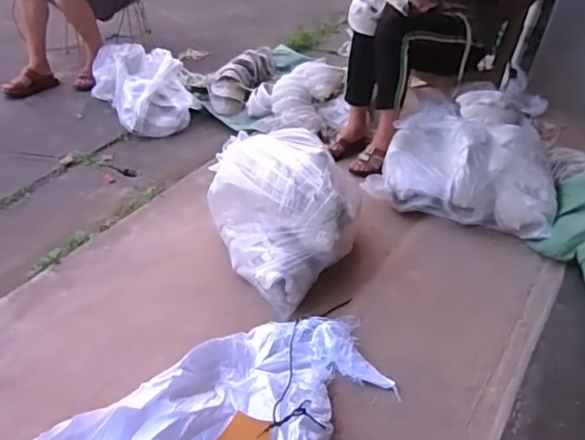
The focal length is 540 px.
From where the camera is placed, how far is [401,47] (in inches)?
74.12

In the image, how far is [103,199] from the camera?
1884mm

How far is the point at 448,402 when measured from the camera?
3.827ft

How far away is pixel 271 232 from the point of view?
1.411m

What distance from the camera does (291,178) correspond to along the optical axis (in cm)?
140.4

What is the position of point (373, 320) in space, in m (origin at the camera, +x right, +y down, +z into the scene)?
(0.197, 0.247, 1.327)

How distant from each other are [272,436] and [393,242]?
93.7 centimetres

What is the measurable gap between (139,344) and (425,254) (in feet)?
2.699

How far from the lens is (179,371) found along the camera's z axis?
1.061 meters

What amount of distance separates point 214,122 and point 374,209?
1120 millimetres

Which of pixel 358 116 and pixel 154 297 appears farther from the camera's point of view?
pixel 358 116

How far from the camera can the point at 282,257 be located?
137.5cm

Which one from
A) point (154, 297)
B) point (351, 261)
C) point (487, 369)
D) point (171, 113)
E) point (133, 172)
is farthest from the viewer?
point (171, 113)

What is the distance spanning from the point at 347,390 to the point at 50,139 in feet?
5.692

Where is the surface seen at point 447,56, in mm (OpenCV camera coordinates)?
(540, -566, 2054)

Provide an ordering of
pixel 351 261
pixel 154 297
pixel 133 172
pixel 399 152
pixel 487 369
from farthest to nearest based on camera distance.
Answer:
pixel 133 172
pixel 399 152
pixel 351 261
pixel 154 297
pixel 487 369

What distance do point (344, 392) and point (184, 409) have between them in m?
0.345

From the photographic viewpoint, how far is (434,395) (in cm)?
117.6

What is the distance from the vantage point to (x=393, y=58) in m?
1.930

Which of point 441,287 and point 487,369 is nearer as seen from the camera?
point 487,369

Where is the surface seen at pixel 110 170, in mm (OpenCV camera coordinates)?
(-705, -189, 2088)

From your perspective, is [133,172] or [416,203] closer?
[416,203]

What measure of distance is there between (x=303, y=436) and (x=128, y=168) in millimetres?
1514
